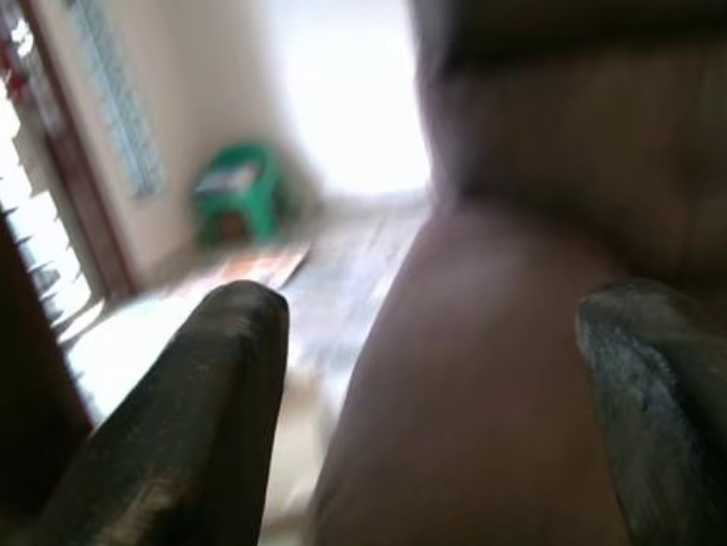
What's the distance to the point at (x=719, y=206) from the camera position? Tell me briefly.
Close to 29.8 in.
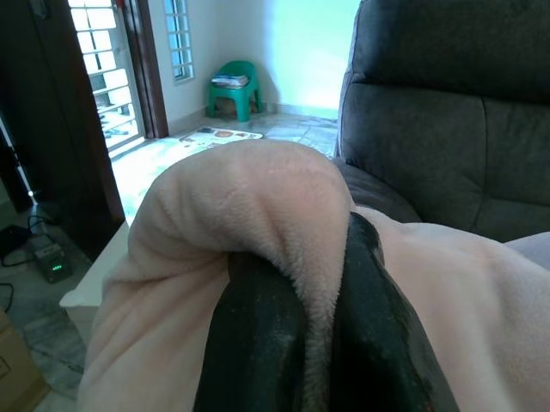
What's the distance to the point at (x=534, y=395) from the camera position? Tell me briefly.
Close to 3.1 in.
